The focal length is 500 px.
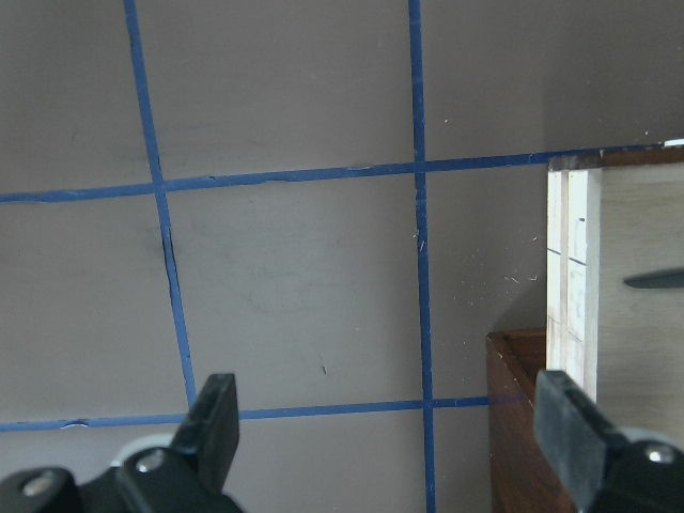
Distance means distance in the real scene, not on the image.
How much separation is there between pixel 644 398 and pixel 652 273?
0.092 meters

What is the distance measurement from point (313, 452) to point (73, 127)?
1.269ft

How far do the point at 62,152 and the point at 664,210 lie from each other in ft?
1.600

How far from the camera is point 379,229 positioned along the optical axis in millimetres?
461

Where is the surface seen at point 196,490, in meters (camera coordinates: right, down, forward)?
(-0.026, 0.039, 0.083)

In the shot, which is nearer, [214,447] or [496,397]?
[214,447]

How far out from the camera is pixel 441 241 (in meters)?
0.463

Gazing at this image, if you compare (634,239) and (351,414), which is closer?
(634,239)

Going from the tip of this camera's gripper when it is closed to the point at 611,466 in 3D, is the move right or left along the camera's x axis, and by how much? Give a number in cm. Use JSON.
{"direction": "right", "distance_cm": 4.0}

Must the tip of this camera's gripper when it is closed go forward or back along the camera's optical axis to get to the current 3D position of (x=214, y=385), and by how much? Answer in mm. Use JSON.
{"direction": "back", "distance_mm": 24}

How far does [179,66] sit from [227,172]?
3.82 inches

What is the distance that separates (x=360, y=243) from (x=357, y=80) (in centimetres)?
14.3

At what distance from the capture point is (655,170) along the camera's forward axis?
1.039 ft

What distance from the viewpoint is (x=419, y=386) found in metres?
0.498

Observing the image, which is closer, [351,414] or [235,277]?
[235,277]

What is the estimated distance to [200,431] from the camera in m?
0.112

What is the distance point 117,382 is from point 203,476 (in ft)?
1.478

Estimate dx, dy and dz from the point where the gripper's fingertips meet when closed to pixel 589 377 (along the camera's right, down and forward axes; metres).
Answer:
(0.136, 0.038, 0.150)

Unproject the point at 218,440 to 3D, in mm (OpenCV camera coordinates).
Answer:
(-33, 46, 123)

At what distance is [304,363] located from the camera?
49.4 cm

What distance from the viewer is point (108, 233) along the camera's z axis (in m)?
0.464

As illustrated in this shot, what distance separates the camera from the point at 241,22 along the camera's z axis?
1.377ft

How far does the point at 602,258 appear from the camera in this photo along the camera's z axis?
344 millimetres

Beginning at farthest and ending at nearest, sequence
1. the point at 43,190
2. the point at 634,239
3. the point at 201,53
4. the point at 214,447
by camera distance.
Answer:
the point at 43,190
the point at 201,53
the point at 634,239
the point at 214,447

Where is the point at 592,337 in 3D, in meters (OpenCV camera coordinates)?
(0.147, 0.050, 0.303)

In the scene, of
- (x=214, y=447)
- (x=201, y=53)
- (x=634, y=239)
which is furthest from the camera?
(x=201, y=53)

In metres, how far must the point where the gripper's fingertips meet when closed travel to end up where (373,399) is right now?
0.359
